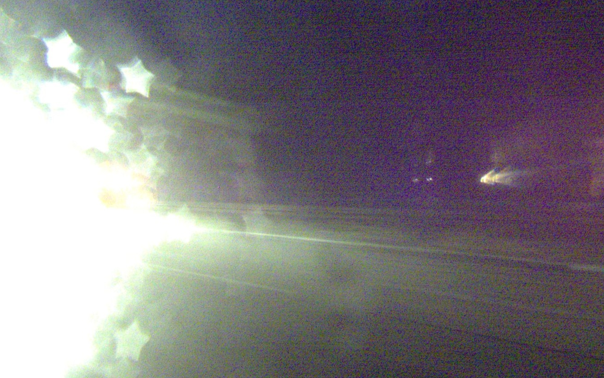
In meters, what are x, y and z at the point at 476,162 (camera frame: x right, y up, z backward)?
(11.44, 1.69, -30.74)

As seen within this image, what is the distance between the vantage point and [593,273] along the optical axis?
783cm

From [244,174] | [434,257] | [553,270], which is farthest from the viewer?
[244,174]

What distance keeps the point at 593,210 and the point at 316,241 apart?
5.64m

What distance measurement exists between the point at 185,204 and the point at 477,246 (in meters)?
9.69

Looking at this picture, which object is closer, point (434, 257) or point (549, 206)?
point (549, 206)

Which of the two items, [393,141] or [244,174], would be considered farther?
[244,174]

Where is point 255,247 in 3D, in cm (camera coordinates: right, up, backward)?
(-108, -129, -1039)

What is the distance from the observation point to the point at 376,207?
431 inches

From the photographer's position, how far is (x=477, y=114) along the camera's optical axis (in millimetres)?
30992

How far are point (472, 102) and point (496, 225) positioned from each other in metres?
23.3

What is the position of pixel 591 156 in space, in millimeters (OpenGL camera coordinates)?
(16516, 1797, -27155)

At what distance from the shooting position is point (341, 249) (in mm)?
10880

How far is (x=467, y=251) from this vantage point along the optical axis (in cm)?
912

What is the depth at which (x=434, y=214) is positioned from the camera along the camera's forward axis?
10.1 meters

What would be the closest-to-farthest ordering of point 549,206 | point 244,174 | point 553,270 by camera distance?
point 553,270, point 549,206, point 244,174

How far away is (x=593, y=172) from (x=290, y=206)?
23163 mm

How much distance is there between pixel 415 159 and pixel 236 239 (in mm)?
21768

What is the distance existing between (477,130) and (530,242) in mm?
23439

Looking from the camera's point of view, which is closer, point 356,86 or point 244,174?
point 356,86

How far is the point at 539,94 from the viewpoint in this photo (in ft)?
103

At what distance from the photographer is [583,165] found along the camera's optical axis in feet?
89.4

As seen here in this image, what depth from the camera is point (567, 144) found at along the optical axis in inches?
1206
